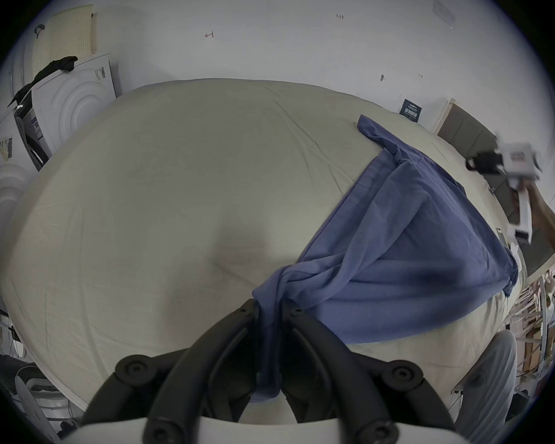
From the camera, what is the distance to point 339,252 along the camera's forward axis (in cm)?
15.9

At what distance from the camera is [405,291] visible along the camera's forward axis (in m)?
0.14

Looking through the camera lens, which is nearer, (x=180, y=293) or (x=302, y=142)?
(x=180, y=293)

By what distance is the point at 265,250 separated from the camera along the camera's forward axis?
0.16 m

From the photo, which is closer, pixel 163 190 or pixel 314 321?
pixel 314 321

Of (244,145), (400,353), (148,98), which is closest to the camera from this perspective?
(400,353)

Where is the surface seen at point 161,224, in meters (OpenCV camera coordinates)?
(-0.120, 0.002, 0.158)

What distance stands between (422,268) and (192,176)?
0.966ft

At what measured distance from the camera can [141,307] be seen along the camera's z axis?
0.11 meters

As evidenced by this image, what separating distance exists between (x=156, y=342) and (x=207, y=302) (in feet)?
0.19

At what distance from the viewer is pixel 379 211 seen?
18.8 cm

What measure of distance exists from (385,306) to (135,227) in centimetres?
26.2

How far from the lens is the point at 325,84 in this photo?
0.77m

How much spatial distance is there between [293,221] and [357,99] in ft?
2.84

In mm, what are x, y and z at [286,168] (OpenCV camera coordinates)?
(13, -72, 233)

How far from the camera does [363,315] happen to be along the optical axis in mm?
124

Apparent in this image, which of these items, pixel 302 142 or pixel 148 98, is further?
pixel 148 98

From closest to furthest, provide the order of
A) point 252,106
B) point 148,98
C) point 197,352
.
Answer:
1. point 197,352
2. point 252,106
3. point 148,98

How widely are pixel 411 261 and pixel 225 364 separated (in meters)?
0.20

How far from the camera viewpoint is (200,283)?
133 millimetres

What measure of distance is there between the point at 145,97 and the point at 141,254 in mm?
714

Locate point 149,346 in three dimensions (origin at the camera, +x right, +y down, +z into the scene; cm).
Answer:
(-10.1, 9.9, 9.2)

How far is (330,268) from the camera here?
5.51 inches
